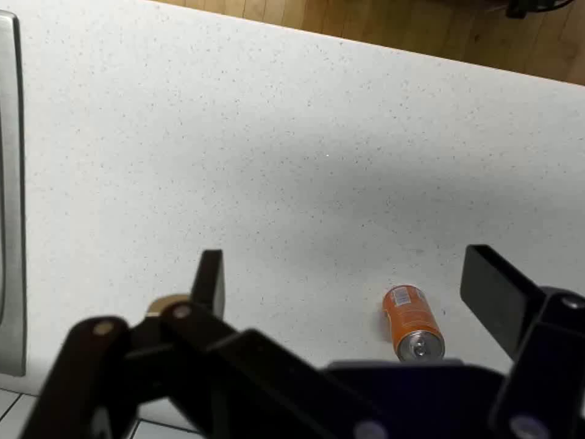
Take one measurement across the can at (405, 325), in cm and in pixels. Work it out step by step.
True size ≈ 5.2 cm
Opposite edges: (390, 330), (433, 318)
Size in pixels = √((433 − 390)² + (330 − 318)²) = 45 px
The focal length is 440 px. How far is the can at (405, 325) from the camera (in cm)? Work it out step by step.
Depth = focal length × true size / size in pixels = 440 × 5.2 / 45 = 50.8 cm
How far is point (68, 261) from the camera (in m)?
0.64
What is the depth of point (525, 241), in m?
0.56
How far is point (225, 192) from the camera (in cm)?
57.8
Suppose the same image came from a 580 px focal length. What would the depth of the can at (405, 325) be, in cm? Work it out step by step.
Depth = focal length × true size / size in pixels = 580 × 5.2 / 45 = 67.0 cm
